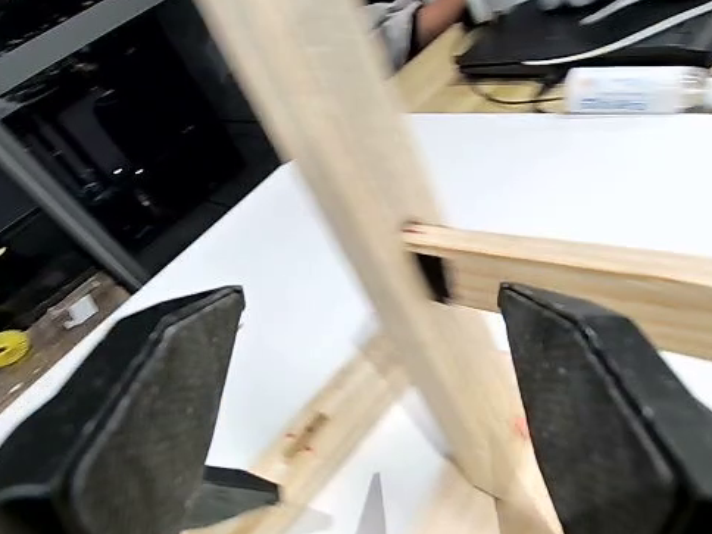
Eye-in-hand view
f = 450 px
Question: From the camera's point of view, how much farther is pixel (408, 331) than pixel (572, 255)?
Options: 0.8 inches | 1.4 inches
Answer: 1.4 inches

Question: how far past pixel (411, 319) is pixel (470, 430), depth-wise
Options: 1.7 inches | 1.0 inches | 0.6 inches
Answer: 1.0 inches

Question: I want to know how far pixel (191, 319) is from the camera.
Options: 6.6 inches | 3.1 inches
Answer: 3.1 inches

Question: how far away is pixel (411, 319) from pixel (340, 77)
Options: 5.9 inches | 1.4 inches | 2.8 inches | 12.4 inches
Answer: 2.8 inches

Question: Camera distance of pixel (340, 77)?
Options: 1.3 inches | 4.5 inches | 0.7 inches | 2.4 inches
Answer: 4.5 inches

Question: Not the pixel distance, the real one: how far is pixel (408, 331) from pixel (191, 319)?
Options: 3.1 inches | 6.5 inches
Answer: 3.1 inches

